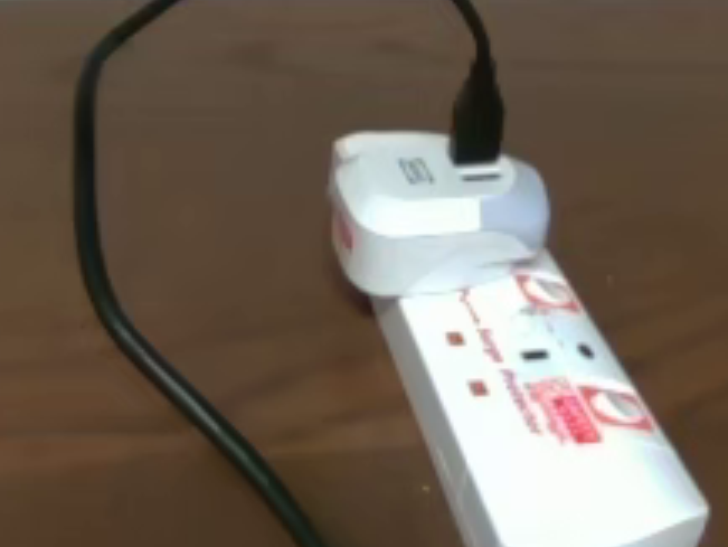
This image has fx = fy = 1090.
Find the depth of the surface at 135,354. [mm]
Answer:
356 millimeters
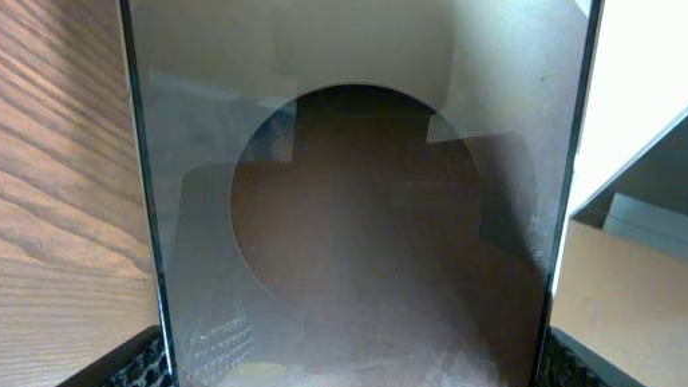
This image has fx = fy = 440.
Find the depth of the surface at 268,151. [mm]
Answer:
80 millimeters
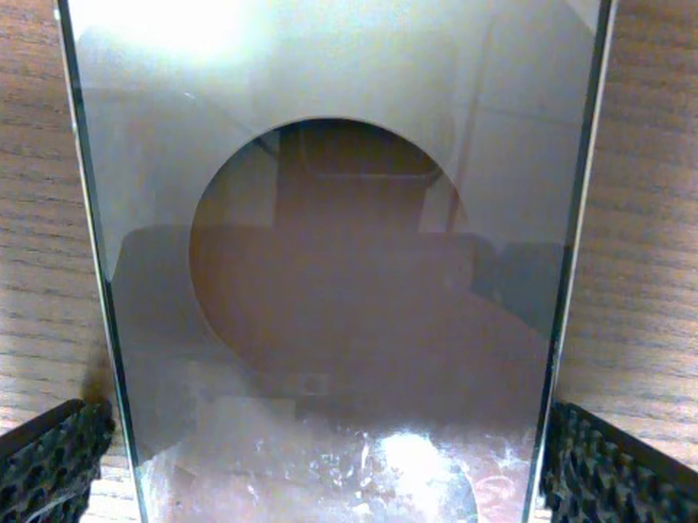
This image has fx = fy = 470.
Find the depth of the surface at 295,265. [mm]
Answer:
85 millimeters
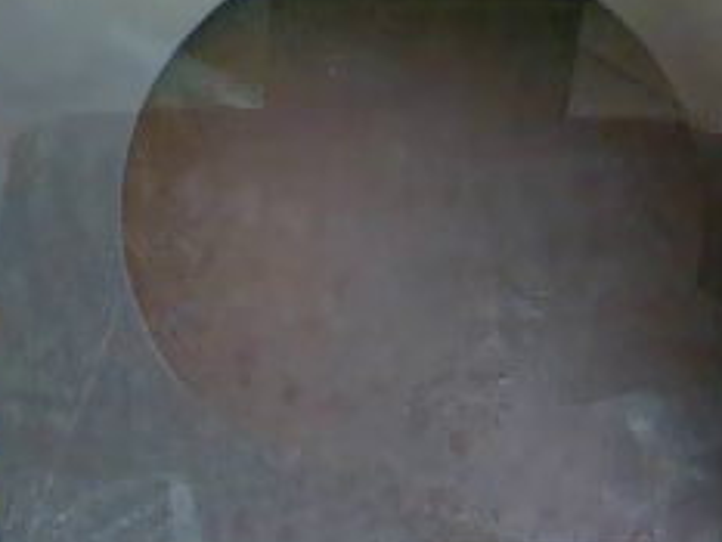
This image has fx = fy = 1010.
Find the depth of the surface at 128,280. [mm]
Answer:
87 millimeters
